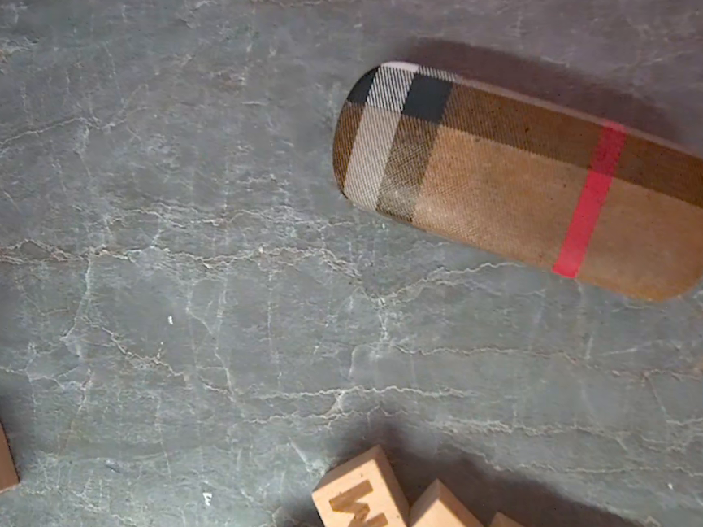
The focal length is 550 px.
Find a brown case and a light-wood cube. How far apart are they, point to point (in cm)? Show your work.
Brown case: at (526, 179), depth: about 21.7 cm
Light-wood cube: at (363, 507), depth: about 22.2 cm
Offset in the image plane: about 13.9 cm
Depth offset = 22.2 - 21.7 = 0.5 cm
Total distance = sqrt(offset in the image plane^2 + depth offset^2) = sqrt(13.9^2 + 0.5^2) = 13.9 cm
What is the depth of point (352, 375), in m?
0.26
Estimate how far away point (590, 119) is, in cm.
21.6
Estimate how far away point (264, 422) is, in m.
0.26
